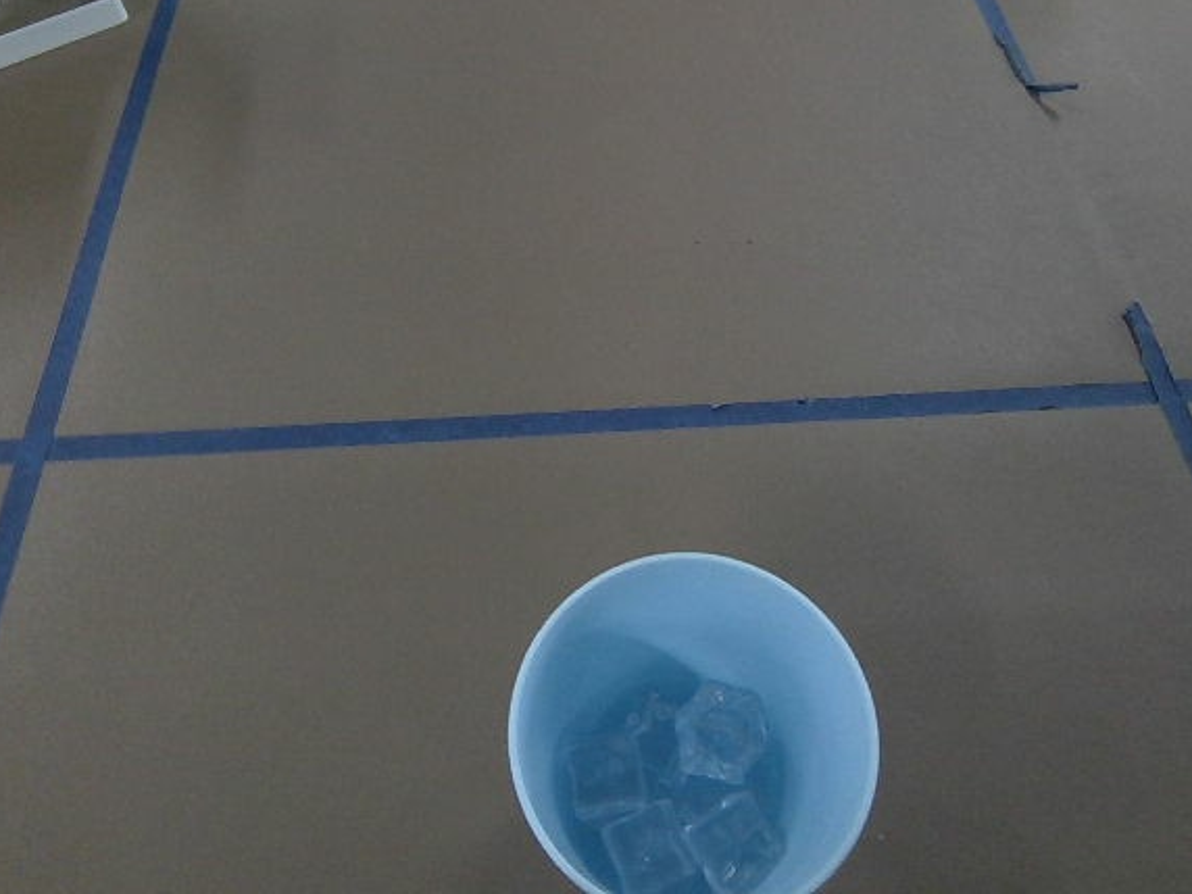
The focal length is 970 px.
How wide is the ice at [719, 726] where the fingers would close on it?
roughly 0.025 meters

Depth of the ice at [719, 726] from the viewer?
roughly 0.264 meters

